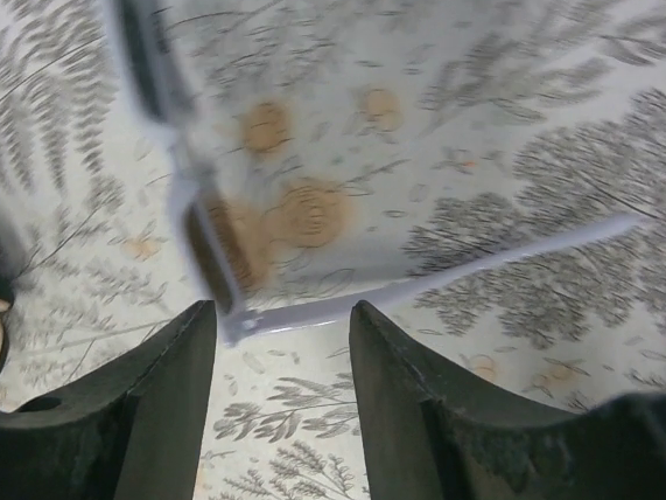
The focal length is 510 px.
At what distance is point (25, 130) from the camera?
21.8 cm

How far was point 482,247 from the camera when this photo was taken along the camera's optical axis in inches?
7.95

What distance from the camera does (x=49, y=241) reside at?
0.236m

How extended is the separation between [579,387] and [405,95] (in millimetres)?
137

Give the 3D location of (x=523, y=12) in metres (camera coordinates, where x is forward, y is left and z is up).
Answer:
(0.173, -0.063, 0.079)

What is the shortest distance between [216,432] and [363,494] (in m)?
0.080

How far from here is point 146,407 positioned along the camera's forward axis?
0.250 feet

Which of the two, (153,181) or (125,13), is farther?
(153,181)

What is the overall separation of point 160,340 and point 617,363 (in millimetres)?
182

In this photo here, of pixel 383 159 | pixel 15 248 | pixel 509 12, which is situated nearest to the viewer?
pixel 509 12

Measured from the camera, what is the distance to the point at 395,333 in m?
0.115

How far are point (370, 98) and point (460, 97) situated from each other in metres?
0.032

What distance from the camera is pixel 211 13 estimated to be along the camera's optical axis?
189 millimetres

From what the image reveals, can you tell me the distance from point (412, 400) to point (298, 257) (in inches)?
5.54

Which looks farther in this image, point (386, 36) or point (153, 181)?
point (153, 181)

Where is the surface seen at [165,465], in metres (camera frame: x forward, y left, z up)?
(0.086, 0.030, -0.038)

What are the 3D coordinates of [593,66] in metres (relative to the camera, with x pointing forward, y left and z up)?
(0.175, -0.086, 0.061)

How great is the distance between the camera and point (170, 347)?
0.101 metres

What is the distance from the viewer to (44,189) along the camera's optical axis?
0.227 meters

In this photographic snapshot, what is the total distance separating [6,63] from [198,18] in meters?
0.095

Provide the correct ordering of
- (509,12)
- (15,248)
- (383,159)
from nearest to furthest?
(509,12)
(383,159)
(15,248)

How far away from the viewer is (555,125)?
0.183 meters
